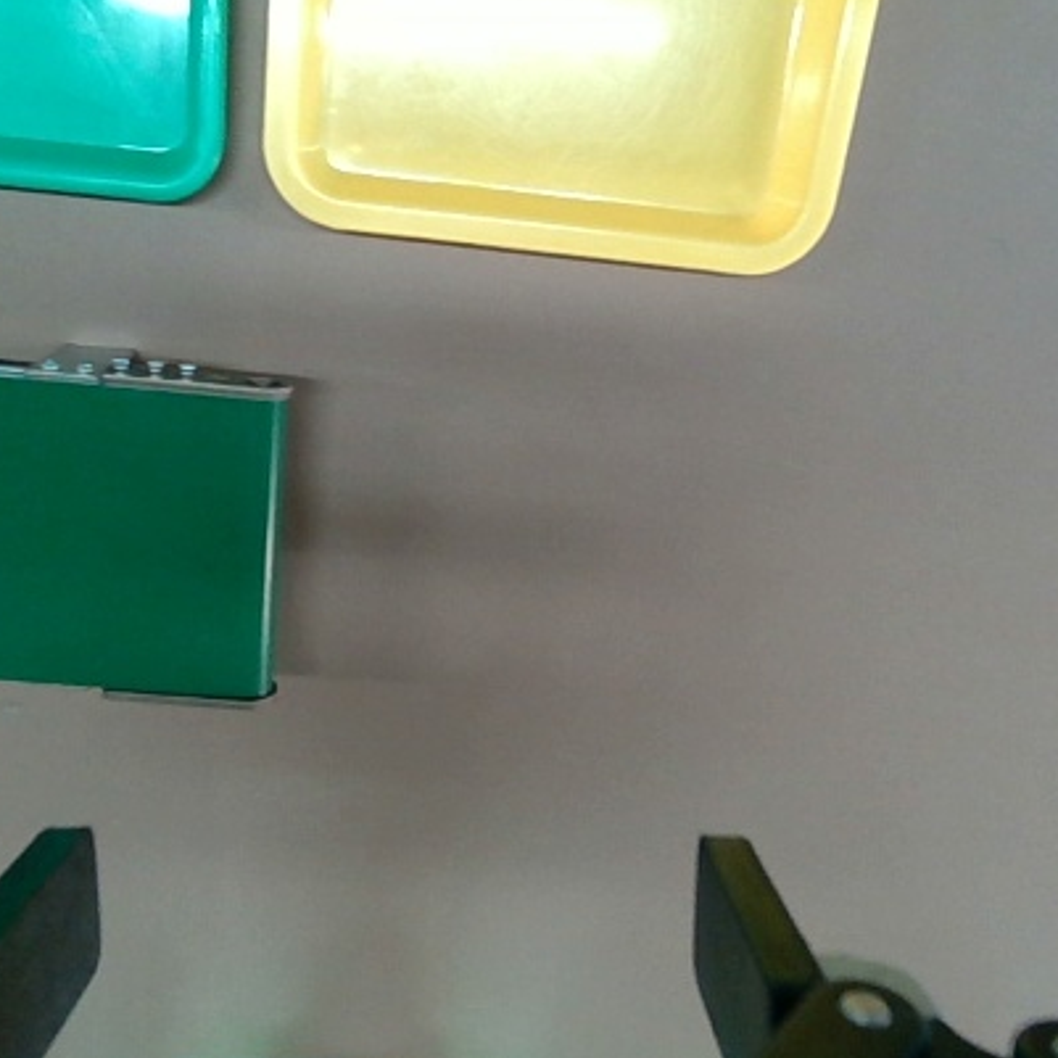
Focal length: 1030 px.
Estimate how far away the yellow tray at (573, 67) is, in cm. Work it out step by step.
Real size ~ 26.5 cm
Edges: (267, 45), (863, 66)
Apparent size = sqrt((863 - 267)**2 + (66 - 45)**2) = 596 px
Distance = focal length * real size / apparent size = 1030 * 26.5 / 596 = 45.8 cm
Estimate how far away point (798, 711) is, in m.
0.59
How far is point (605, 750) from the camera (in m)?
0.59
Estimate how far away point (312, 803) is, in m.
0.60
